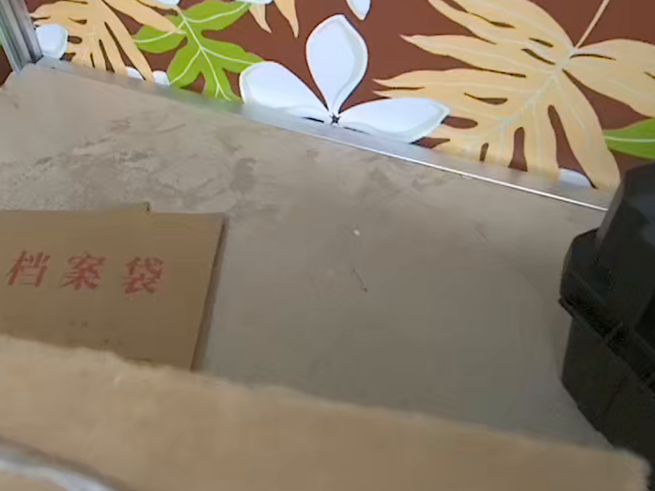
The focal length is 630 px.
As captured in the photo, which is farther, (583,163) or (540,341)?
(583,163)

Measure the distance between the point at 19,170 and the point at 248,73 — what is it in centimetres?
27.9

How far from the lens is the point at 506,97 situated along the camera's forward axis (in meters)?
0.603

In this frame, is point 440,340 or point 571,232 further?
point 571,232

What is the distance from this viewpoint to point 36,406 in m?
0.068

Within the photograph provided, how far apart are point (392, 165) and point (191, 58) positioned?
27.3 centimetres

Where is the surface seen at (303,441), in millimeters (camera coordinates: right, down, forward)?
(-4, 22, 81)

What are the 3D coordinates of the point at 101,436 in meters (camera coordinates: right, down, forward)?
(-0.027, 0.022, 0.073)

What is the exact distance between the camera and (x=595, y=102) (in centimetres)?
57.7

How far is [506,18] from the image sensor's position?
555 millimetres

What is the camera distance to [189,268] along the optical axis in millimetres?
546

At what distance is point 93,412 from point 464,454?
46mm

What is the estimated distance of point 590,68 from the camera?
1.828 ft

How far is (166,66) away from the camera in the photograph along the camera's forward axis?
75.4cm

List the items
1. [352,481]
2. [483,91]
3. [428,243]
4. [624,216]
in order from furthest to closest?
[483,91], [428,243], [624,216], [352,481]

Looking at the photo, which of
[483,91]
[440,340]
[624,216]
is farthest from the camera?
[483,91]

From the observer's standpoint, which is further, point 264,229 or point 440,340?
point 264,229

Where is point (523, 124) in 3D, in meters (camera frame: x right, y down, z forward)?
(0.160, -0.101, 0.615)

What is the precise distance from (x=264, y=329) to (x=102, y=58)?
479 mm

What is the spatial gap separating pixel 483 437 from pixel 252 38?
0.635 metres

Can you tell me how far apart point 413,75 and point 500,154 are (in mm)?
104

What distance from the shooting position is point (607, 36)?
0.536 meters

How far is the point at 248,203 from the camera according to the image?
60.4cm
